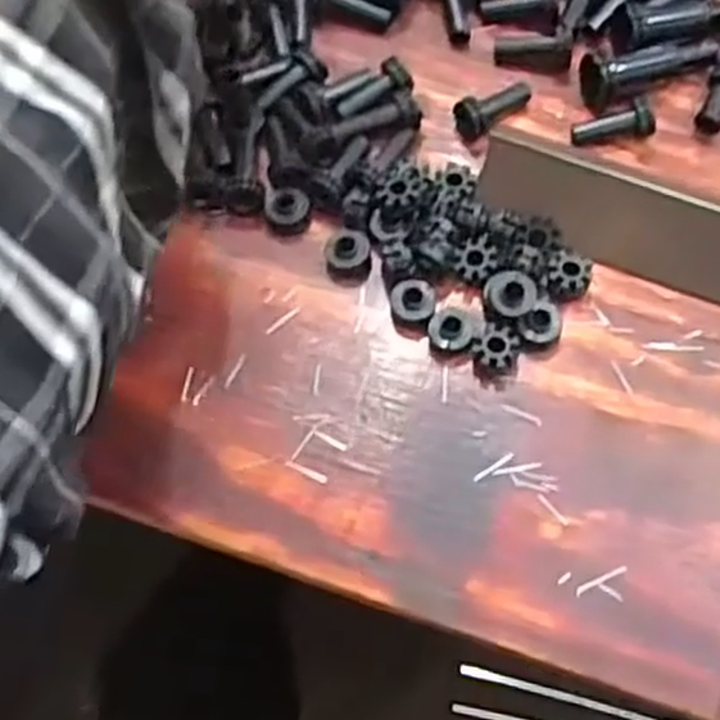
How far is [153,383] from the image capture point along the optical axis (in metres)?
0.385

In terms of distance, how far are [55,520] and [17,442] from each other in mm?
32

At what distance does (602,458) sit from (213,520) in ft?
0.507

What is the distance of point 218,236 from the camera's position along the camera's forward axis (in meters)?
0.413

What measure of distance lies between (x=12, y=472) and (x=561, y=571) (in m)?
0.195

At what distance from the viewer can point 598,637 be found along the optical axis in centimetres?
32.8

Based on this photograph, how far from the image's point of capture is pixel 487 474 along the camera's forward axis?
14.04 inches

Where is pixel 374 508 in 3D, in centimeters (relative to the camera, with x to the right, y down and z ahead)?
(0.7, 5.9, 35.7)

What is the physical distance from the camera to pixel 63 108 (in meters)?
0.283

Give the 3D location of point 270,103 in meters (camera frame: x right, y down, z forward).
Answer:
(-0.039, -0.117, 0.435)

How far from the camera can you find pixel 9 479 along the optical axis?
9.78 inches

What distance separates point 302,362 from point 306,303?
0.090 feet

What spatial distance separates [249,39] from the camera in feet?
1.493

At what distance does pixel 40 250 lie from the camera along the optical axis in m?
0.268

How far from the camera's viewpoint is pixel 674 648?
1.060ft

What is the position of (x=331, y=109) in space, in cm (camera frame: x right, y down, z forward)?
(-1.1, -11.4, 42.9)

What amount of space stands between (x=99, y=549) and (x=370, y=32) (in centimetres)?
86.3
